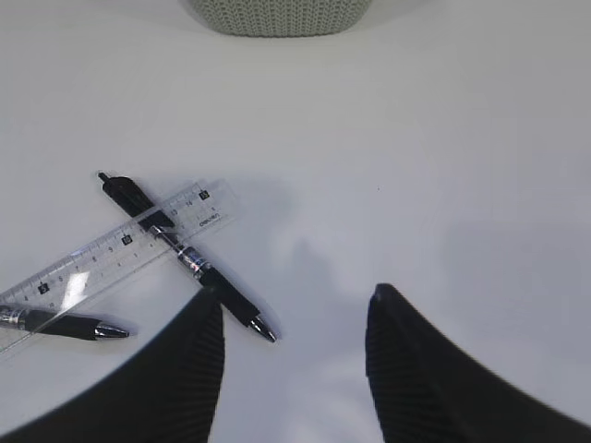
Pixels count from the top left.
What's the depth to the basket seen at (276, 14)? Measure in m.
Looks like 0.295 m.
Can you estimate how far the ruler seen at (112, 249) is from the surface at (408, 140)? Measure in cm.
Best guess: 19.2 cm.
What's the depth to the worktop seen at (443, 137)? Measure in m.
Maybe 0.294 m.
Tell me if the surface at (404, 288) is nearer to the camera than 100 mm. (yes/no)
No
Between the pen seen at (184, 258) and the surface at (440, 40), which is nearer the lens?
The pen seen at (184, 258).
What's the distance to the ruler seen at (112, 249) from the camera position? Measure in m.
Its depth is about 0.257 m.
